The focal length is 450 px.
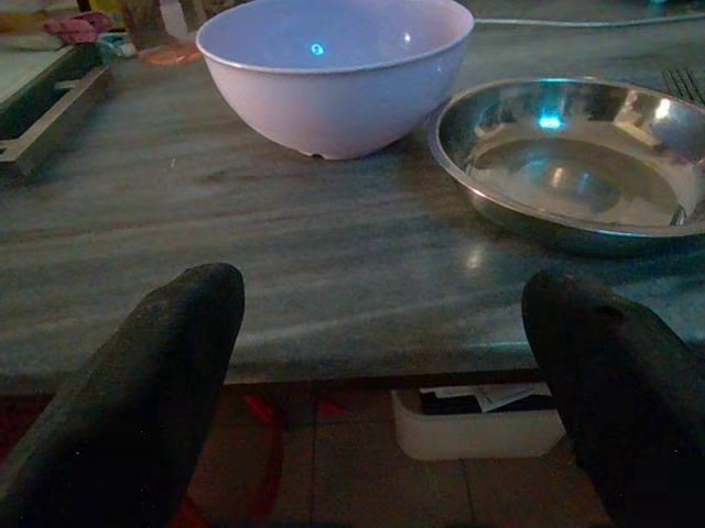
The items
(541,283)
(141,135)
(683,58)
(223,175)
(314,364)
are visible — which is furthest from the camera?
(683,58)

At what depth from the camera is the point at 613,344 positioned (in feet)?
0.227

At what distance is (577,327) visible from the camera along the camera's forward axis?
0.259ft

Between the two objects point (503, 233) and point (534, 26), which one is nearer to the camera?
point (503, 233)

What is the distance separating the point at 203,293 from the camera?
8.0 cm

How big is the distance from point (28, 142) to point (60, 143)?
0.082ft

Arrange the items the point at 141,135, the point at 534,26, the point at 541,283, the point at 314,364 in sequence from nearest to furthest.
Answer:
the point at 541,283, the point at 314,364, the point at 141,135, the point at 534,26

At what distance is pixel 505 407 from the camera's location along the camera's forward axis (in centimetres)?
66.8

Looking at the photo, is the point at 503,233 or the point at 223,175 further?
the point at 223,175

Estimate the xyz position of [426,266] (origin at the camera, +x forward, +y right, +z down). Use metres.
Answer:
(0.187, 0.029, -0.001)

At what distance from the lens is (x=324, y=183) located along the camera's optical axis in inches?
9.15

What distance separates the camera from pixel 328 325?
0.548 feet

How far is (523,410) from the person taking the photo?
2.205 ft

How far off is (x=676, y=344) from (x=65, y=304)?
0.202 meters

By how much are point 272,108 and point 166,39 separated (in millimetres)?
243

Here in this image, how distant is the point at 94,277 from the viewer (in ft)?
0.625

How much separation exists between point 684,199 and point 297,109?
0.178 metres

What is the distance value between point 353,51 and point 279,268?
16.1 cm

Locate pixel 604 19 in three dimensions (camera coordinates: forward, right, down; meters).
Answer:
(0.406, 0.228, -0.231)

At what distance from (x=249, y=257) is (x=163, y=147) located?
0.121 metres

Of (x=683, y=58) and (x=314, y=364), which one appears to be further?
(x=683, y=58)

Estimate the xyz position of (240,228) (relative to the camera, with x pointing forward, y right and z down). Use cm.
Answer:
(20.9, -5.5, -1.9)

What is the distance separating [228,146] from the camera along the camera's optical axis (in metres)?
0.263
